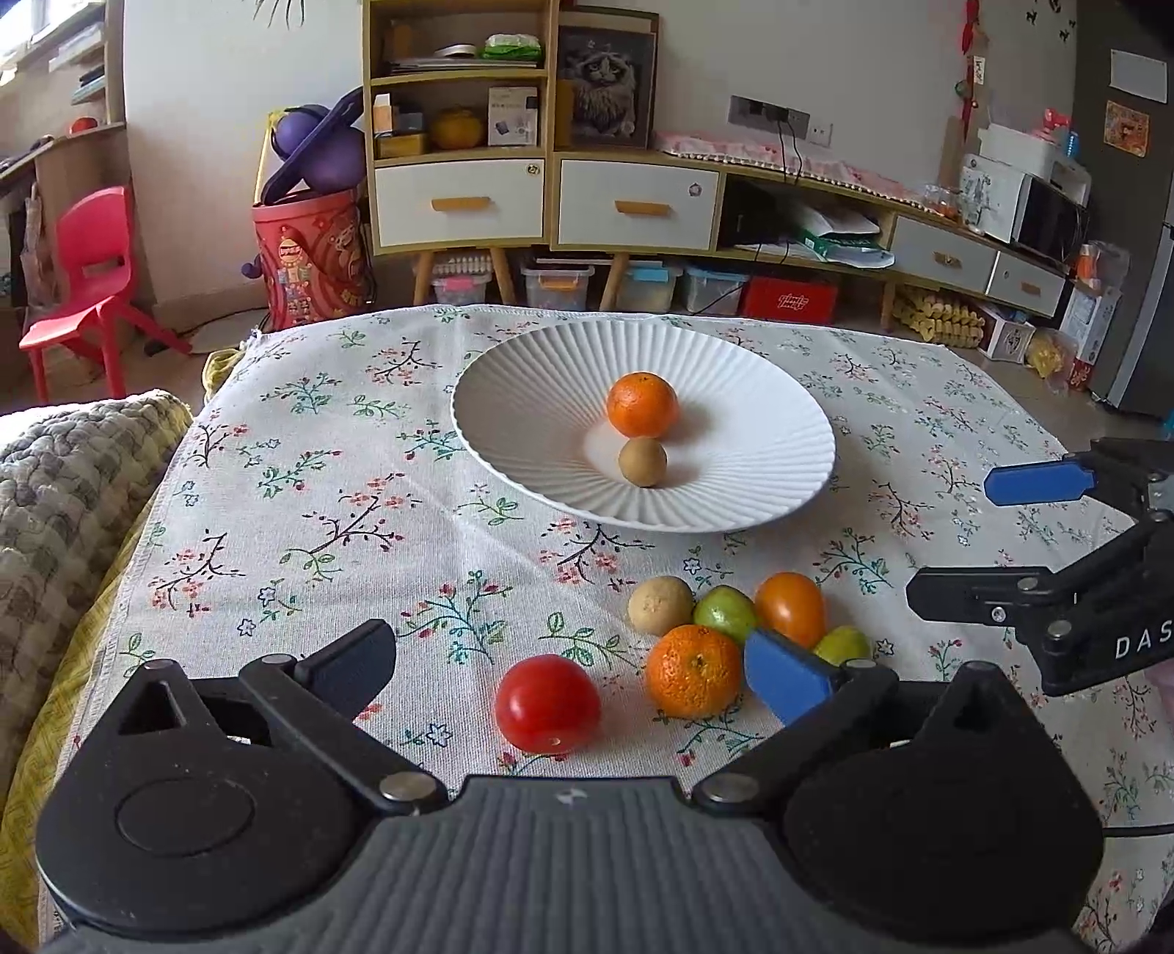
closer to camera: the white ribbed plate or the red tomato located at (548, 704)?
The red tomato

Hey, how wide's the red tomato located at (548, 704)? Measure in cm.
3.6cm

